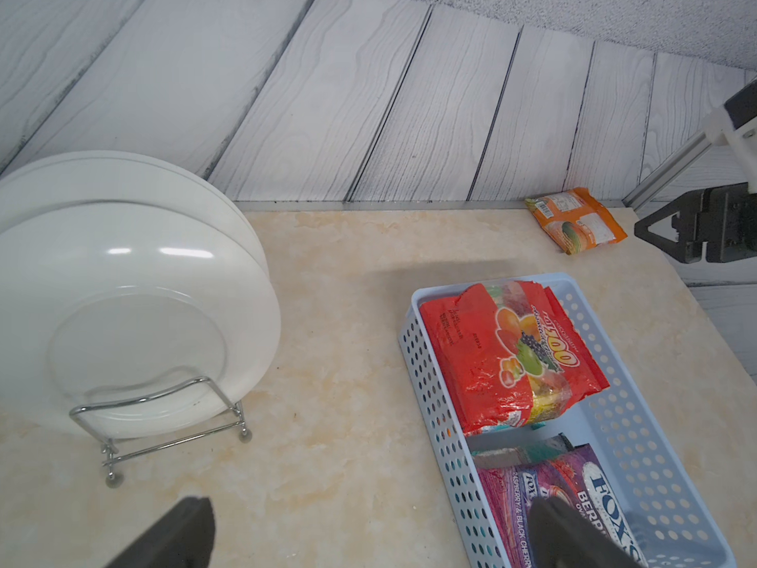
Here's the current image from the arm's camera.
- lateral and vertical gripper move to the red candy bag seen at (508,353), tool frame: right by 14.5 centimeters and down by 10.1 centimeters
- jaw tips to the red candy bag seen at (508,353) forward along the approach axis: 22.3 centimeters
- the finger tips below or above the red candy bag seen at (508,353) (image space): below
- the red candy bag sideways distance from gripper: right by 14.5 centimeters
